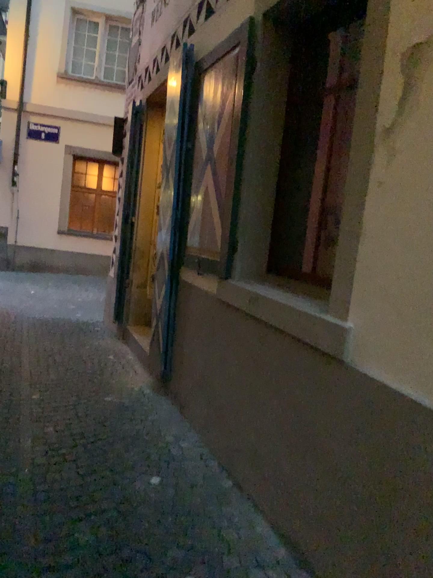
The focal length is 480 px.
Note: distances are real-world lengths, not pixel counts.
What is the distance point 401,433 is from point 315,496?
23.4 inches

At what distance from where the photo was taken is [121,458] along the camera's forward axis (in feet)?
9.14

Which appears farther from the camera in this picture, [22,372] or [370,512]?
[22,372]

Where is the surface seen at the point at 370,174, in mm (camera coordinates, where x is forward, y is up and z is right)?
(1795, 407, 577)

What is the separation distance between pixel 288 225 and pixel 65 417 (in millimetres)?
1995

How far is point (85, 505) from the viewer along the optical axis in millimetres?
2283

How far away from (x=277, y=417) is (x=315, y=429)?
321mm

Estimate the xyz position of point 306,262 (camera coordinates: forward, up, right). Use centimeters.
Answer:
(265, 11, 50)

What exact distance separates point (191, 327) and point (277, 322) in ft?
4.02

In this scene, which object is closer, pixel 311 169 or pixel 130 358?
pixel 311 169

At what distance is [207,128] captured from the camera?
3289 mm

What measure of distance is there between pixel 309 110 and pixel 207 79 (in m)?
0.90

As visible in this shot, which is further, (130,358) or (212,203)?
(130,358)

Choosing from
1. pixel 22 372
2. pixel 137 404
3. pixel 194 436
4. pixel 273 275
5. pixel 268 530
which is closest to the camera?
pixel 268 530

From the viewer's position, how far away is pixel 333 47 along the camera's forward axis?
7.79 feet

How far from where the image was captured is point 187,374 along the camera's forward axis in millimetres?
3508

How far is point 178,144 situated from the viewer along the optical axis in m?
3.74

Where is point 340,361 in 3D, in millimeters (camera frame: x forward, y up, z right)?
(1897, -311, 494)

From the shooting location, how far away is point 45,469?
8.46 feet

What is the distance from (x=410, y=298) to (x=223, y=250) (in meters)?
1.51

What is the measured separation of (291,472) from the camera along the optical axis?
7.05ft

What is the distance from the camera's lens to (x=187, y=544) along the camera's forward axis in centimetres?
207

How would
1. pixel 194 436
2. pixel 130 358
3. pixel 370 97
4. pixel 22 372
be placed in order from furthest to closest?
pixel 130 358, pixel 22 372, pixel 194 436, pixel 370 97
